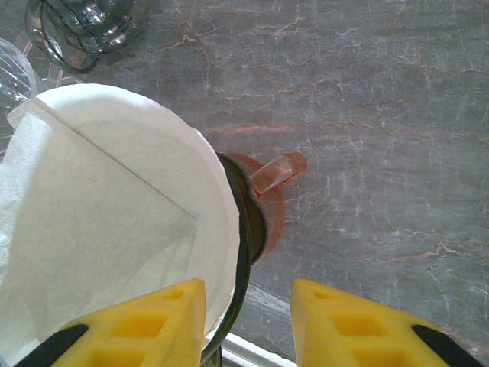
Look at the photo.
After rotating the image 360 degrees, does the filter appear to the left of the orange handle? Yes
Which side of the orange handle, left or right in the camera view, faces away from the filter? Right
